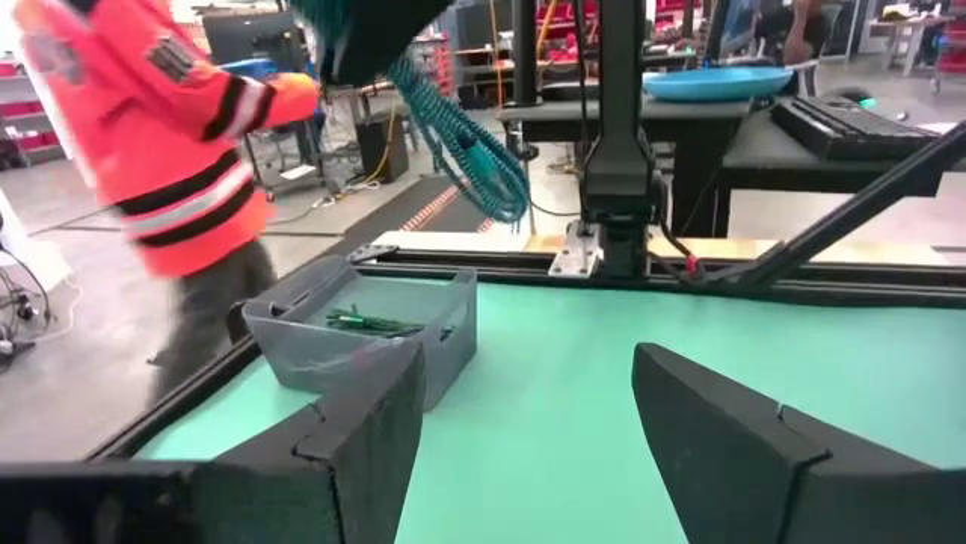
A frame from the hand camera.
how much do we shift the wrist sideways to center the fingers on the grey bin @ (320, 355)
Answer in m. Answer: Roughly 0.158 meters to the left.
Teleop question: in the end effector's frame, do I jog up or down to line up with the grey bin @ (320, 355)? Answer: Move down.
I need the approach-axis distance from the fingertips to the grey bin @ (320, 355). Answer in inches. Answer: Roughly 11.1 inches ahead of the tips.
